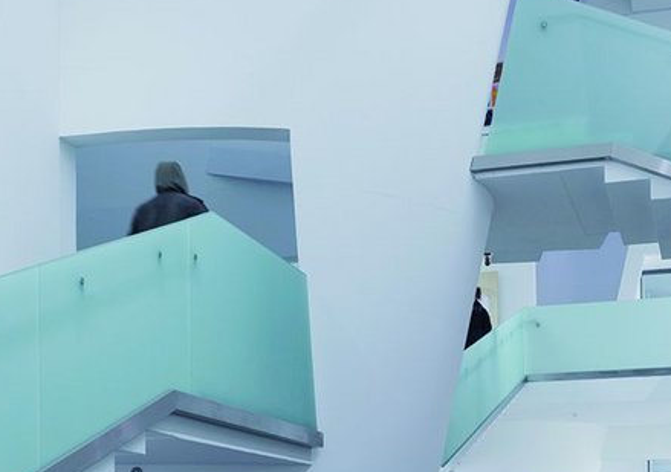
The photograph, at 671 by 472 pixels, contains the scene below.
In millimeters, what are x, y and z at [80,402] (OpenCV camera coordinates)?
(-1195, 782, 7106)

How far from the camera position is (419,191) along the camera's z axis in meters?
11.6

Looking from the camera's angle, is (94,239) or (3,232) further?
(94,239)

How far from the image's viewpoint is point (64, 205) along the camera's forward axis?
12175 mm

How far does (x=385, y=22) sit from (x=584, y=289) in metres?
11.3

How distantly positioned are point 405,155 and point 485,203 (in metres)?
0.73

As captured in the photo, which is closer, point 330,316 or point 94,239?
point 330,316

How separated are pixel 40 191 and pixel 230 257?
3.21 m

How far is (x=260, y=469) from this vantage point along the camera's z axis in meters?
11.3

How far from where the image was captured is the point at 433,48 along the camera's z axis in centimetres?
1163

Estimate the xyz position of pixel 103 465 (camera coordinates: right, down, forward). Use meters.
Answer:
(-1.13, 1.11, 7.37)

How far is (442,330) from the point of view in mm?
11828

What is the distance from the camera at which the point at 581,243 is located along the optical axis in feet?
44.5

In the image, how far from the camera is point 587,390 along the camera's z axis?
771 inches

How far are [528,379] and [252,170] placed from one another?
4.19 metres

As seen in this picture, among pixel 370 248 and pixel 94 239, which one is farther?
pixel 94 239

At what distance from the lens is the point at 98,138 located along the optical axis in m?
12.3

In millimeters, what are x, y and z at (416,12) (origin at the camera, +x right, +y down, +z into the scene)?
(612, -1693, 11672)

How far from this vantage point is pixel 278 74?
11850 millimetres

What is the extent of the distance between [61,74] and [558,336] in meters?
8.24

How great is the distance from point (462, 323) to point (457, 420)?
3045 millimetres
